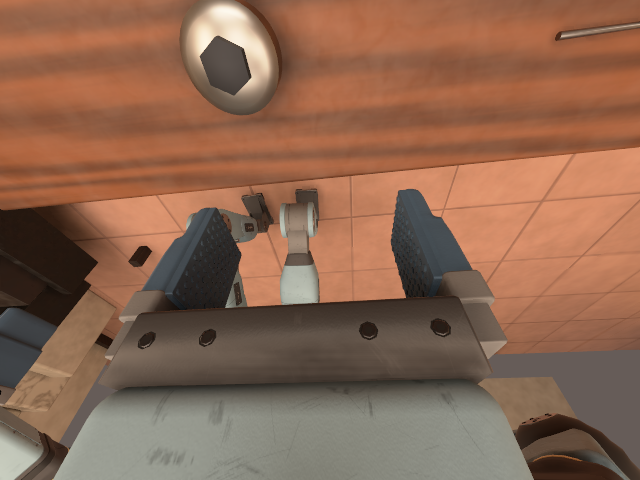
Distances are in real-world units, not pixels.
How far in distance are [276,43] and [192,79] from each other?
9.8 centimetres

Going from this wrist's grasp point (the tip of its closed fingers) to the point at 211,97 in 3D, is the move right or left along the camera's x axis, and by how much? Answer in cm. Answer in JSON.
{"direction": "left", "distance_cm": 11.5}

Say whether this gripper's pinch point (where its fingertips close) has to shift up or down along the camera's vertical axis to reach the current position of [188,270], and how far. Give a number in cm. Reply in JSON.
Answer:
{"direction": "down", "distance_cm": 2.0}

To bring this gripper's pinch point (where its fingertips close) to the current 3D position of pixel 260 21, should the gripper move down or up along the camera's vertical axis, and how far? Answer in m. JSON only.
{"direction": "up", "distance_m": 0.200}

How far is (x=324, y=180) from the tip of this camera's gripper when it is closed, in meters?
1.18

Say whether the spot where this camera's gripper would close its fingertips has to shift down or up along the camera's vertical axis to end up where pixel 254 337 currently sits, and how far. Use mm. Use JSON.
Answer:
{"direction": "down", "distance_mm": 34}

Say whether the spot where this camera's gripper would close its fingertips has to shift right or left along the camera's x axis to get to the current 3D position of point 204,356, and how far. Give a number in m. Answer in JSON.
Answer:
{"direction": "left", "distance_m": 0.024}

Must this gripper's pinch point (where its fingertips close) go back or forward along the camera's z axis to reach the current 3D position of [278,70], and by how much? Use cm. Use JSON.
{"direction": "forward", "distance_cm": 12.1}

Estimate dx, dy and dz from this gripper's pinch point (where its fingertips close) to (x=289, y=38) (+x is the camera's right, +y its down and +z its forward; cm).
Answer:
(-2.8, -21.4, 12.8)

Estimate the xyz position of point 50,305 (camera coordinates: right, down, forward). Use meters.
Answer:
(-1.395, 0.339, 1.221)

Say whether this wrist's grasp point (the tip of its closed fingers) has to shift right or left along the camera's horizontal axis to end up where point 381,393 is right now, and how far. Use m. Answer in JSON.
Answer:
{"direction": "right", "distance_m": 0.019}

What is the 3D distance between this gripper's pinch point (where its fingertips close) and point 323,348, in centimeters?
8.1

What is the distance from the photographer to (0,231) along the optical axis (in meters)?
1.03

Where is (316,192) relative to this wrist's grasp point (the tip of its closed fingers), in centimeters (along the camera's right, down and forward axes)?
(-1.4, -25.4, 116.7)

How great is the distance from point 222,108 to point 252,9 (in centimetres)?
9.7

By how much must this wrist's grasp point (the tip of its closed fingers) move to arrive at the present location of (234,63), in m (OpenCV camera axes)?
(-0.077, -0.163, 0.097)

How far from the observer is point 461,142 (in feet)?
1.12

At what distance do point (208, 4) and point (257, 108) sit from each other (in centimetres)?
9.0

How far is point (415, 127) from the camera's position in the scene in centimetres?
32.6

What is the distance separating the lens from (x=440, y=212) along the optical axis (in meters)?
1.43
